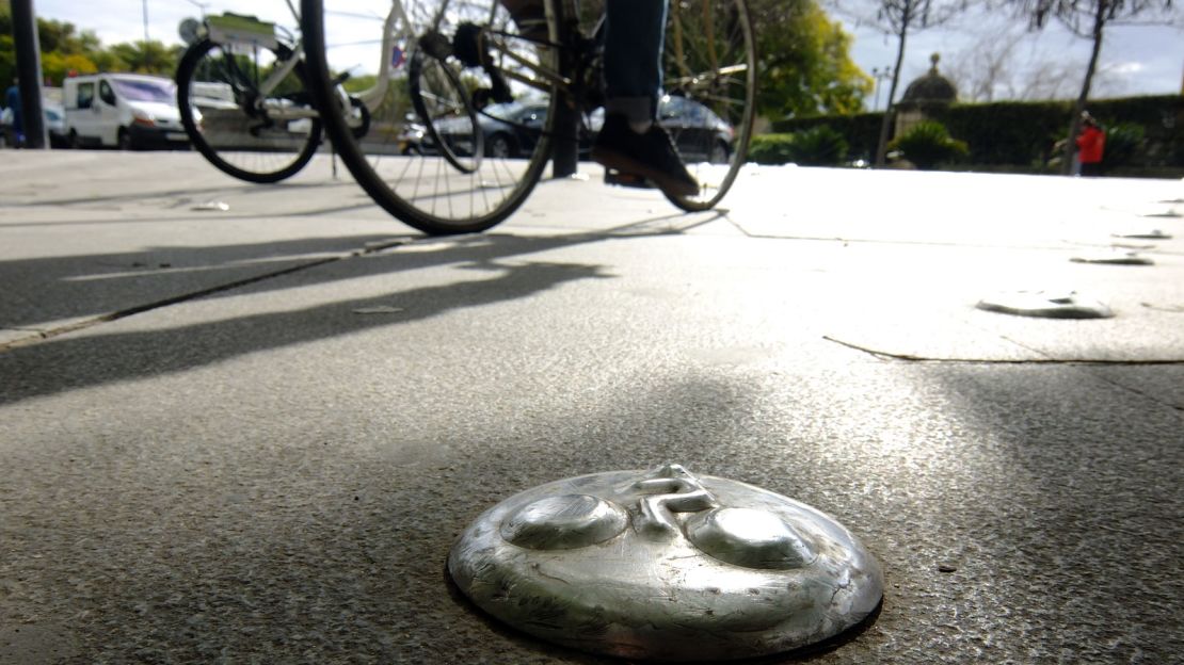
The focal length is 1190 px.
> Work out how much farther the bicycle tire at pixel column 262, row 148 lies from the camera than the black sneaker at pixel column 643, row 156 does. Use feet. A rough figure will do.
approx. 4 feet
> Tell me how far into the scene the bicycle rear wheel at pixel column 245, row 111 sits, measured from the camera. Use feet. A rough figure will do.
approx. 13 feet
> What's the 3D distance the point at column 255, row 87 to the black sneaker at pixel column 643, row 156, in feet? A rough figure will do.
approx. 5 feet
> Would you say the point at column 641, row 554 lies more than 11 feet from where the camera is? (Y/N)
N
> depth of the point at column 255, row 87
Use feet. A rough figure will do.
approx. 13 feet
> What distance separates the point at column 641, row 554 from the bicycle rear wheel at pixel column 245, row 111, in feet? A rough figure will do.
approx. 10 feet
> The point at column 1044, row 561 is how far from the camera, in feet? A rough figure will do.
approx. 6 feet
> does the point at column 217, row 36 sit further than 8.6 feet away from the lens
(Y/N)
Y
